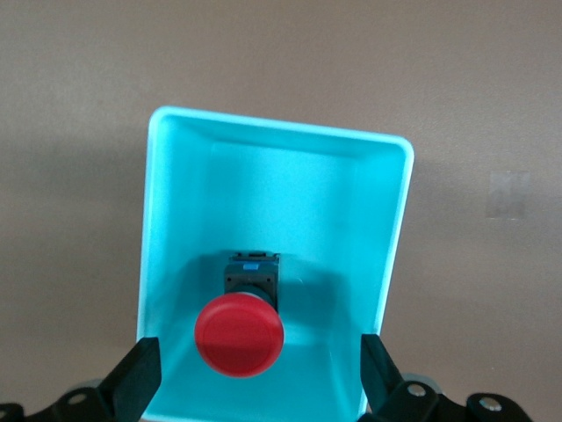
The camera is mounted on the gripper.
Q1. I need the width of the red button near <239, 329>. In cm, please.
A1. It's about 3.7 centimeters across.

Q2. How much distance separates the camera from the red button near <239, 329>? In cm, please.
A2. Depth: 14.3 centimeters.

